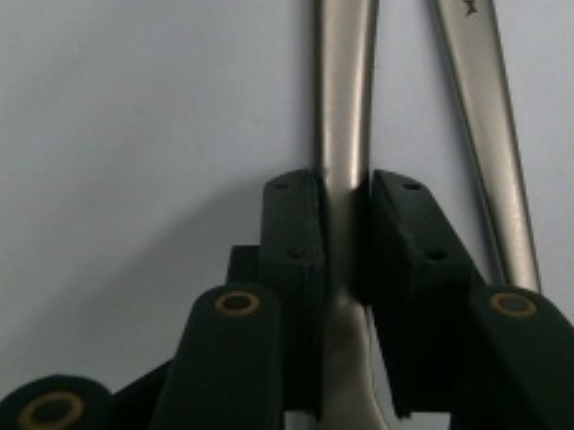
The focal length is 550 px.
Q1. Is the separation between the spot at column 464, row 3 and the camera under 50mm? Answer yes or no.
A1. No.

Q2. Find the clamped handle and give the pixel.
A2. column 347, row 69

